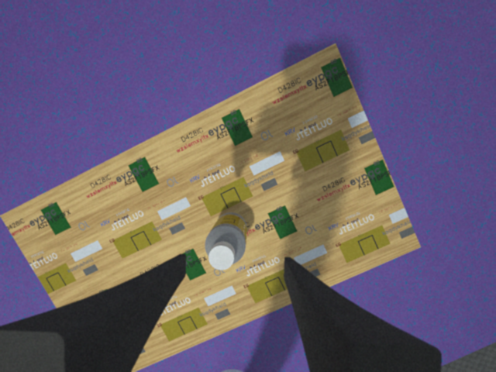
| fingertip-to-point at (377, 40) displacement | 21.5cm right / 28.4cm up / 18.1cm forward |
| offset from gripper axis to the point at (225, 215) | 3.0cm left / 0.3cm up |
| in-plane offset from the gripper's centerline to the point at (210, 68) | 5.5cm left / 24.5cm up |
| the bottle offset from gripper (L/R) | 1.9cm left |
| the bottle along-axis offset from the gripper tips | 10.1cm |
